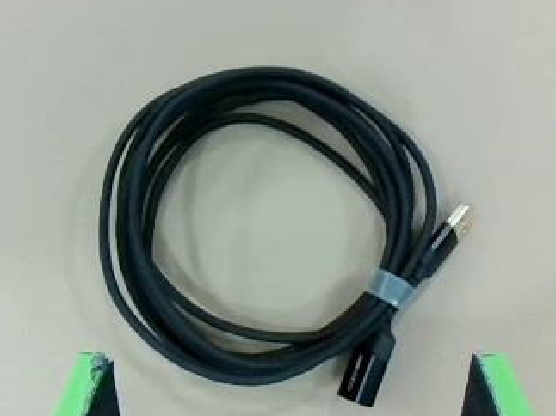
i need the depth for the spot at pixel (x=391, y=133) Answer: 10.0 inches.
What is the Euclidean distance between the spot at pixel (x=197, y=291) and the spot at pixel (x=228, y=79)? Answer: 3.6 inches.
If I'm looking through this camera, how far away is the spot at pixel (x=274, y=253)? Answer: 10.5 inches.
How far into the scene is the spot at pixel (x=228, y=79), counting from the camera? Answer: 9.9 inches.
